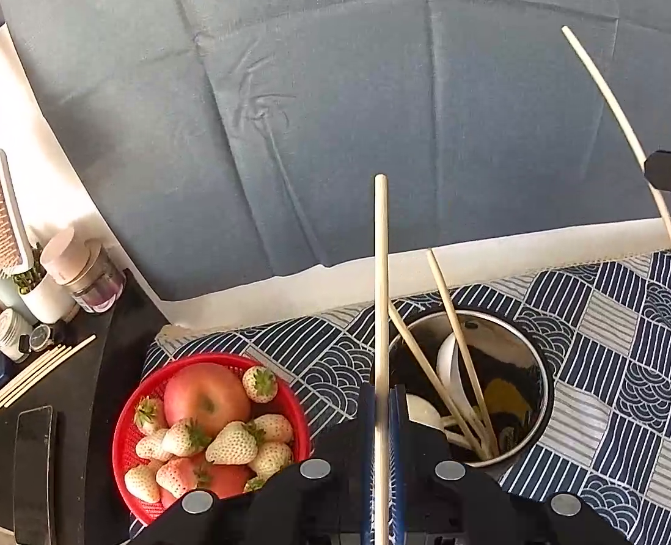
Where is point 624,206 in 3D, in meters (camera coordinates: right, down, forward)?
(0.417, -0.107, 0.426)

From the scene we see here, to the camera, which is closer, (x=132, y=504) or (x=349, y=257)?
(x=132, y=504)

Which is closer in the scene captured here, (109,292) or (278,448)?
(278,448)

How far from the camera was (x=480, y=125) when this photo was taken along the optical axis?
33.7cm

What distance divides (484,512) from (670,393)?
0.417 m

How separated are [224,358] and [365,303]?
7.03 inches

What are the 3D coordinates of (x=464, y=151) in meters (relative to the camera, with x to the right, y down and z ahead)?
(0.131, -0.128, 0.360)

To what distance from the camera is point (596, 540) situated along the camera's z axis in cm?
4.3

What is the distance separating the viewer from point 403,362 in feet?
0.732

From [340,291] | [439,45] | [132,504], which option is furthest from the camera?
[340,291]

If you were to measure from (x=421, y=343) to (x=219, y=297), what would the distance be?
338 millimetres

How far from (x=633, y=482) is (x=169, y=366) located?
1.521 feet

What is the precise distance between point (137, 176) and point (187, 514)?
37.4 centimetres

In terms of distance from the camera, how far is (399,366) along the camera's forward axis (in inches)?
8.73

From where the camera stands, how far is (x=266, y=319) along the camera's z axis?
1.635 feet

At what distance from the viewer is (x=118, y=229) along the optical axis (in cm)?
39.5

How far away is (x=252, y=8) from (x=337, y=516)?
12.89 inches

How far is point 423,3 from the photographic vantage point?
0.814 ft

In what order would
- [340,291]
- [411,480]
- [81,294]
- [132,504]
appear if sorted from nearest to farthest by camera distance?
[411,480]
[132,504]
[81,294]
[340,291]

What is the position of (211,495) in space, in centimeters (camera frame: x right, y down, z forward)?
(-2.8, 4.6, 6.6)

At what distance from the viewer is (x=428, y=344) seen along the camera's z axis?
0.229 meters

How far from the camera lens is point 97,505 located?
264mm

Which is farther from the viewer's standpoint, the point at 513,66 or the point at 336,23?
the point at 513,66
